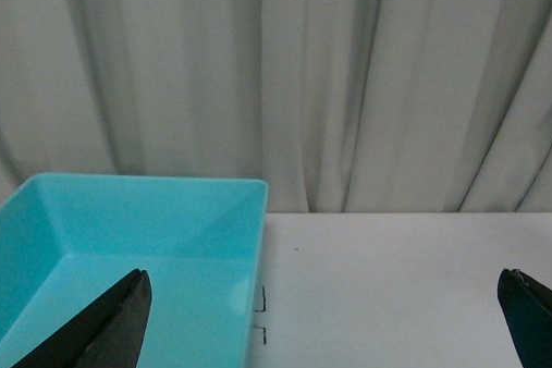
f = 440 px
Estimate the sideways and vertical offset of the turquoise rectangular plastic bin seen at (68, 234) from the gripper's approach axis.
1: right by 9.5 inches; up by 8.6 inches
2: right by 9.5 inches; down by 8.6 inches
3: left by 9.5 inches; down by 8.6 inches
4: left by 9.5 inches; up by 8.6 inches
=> 3: left by 9.5 inches; down by 8.6 inches
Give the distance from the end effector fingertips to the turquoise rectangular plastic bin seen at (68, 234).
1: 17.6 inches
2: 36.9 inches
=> 1: 17.6 inches
